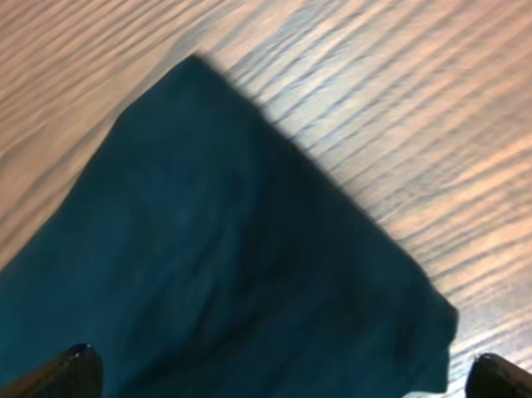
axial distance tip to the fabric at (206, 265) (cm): 9.8
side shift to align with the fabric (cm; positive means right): -3.8
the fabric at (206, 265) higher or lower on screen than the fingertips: higher
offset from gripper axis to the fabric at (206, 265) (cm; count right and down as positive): [-3.8, 3.4]
